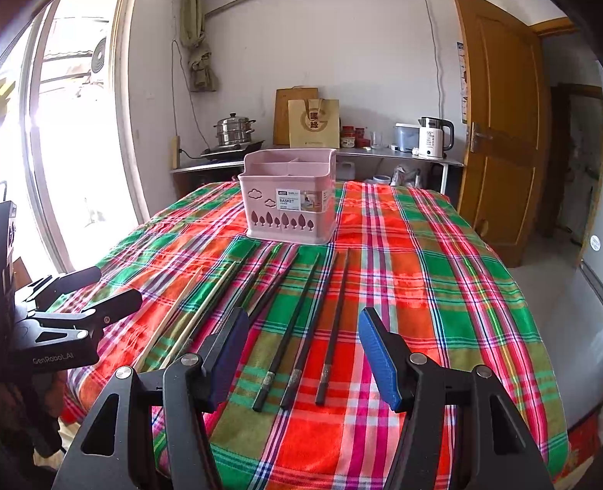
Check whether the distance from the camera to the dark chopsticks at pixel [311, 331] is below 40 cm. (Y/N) Y
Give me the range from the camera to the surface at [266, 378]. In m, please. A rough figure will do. 0.18 m
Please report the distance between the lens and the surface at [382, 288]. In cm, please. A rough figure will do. 27 cm
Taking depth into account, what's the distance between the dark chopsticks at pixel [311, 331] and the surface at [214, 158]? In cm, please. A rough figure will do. 143 cm
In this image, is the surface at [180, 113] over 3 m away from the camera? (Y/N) N
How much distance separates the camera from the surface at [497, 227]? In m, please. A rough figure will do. 1.20 m
